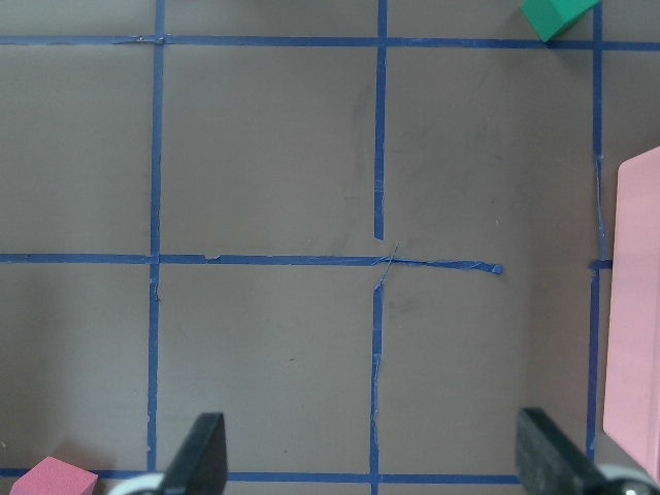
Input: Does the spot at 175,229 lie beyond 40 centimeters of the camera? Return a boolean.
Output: true
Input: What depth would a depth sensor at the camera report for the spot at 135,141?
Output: about 51.6 centimeters
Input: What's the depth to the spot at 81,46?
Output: about 51.5 centimeters
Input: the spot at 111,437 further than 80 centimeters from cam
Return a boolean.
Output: false
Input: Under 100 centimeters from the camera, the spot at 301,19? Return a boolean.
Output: true
